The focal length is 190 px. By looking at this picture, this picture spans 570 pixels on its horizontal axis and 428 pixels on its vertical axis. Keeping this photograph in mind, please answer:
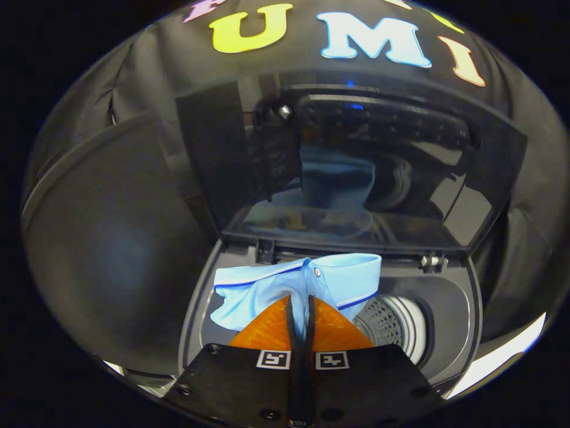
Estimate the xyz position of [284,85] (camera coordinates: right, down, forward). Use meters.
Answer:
(-0.004, -0.107, 0.112)

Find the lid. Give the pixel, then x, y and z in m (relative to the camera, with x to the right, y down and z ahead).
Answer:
(361, 172), at (0.063, -0.040, 0.149)

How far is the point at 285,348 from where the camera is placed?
70mm

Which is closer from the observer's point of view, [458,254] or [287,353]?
[287,353]

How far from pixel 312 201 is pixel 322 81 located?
123 mm

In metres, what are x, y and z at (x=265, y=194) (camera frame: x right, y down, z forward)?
(-0.019, -0.023, 0.193)

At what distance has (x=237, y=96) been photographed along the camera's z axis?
0.126 meters

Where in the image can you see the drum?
[393, 323]

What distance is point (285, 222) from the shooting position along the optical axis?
21.2cm

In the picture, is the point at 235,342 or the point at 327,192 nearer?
the point at 235,342

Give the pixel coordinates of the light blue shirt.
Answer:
(302,286)

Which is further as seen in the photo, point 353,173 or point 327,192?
point 327,192

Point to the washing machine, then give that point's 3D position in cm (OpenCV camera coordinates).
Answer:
[449,310], at (20.4, 13.9, 14.7)

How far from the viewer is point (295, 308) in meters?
0.114

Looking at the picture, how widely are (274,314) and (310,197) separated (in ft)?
0.397

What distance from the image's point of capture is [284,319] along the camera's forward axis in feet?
0.328

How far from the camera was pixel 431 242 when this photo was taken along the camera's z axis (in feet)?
0.577

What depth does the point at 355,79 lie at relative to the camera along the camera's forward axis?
0.096m

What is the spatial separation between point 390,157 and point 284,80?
10.6cm

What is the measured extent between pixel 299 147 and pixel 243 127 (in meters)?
0.052

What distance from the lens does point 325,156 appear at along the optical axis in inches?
5.83
